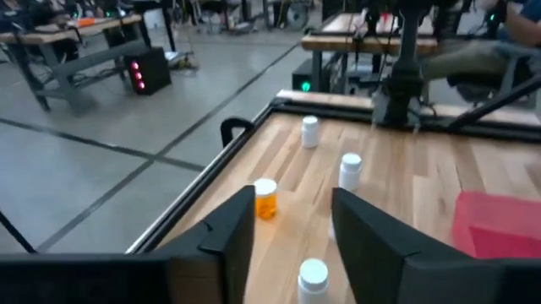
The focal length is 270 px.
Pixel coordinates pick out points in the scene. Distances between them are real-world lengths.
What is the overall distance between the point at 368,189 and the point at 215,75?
3.656 m

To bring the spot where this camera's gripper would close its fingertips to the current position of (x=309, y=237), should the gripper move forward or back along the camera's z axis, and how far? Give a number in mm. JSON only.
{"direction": "forward", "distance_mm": 362}

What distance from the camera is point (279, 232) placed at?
19.04 inches

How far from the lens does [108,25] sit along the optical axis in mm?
2834

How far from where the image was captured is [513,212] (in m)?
0.427

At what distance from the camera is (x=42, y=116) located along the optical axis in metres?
3.022

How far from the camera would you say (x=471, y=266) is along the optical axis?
0.139 feet

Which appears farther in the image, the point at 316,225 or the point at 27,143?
the point at 27,143

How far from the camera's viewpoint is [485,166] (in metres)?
0.597

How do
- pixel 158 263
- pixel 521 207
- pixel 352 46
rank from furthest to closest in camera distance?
pixel 352 46
pixel 521 207
pixel 158 263

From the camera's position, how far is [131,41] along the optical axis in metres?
3.311

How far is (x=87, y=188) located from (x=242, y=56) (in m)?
3.375

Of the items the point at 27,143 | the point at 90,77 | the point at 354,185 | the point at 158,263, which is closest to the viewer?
the point at 158,263

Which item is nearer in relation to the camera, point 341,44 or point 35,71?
point 341,44

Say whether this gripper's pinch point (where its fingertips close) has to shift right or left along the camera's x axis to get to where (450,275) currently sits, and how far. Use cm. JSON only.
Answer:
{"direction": "right", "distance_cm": 2.0}

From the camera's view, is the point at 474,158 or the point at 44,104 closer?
the point at 474,158

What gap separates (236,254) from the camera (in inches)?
2.82

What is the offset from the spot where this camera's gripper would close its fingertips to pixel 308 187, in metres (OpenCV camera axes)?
(0.067, 0.051, 0.467)

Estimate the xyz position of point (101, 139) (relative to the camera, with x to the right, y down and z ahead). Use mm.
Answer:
(-1606, -139, 2550)

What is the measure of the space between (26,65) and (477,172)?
4.010 m

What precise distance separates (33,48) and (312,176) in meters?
3.879

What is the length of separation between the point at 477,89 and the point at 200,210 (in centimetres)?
215.8

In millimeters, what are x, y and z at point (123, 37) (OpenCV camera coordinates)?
(-1850, -1459, 3383)

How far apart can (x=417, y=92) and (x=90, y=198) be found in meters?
2.063

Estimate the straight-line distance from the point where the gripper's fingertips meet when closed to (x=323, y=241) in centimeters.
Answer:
38.3

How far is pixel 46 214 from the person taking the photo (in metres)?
1.767

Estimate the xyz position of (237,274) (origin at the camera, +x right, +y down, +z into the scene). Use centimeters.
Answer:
(-1.0, 3.3, 7.4)
